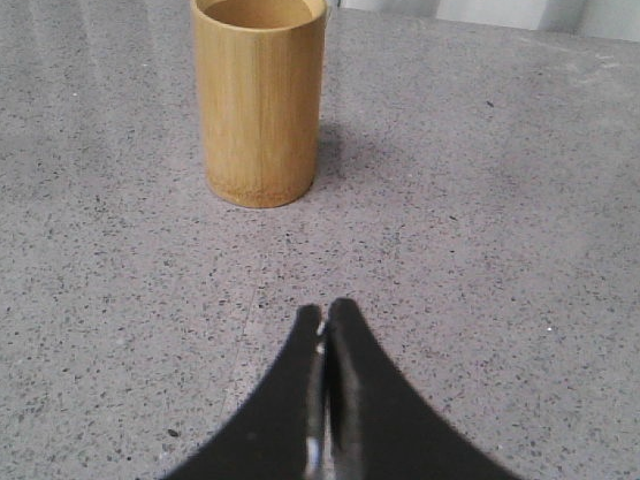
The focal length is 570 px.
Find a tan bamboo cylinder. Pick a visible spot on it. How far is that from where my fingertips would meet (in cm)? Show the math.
Where the fingertips would meet: pixel (338, 345), depth: about 11.7 cm
Tan bamboo cylinder: pixel (250, 82), depth: about 32.6 cm
Ahead = object depth - fingertip depth = 32.6 - 11.7 = 20.9 cm
Right of the fingertips: about -4.5 cm
Down from the fingertips: about -9.4 cm
Total distance = sqrt(ahead^2 + right^2 + down^2) = sqrt(20.9^2 + (-4.5)^2 + (-9.4)^2) = 23.4 cm
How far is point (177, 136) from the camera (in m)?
0.45
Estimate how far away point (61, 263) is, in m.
0.34
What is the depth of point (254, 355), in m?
0.30
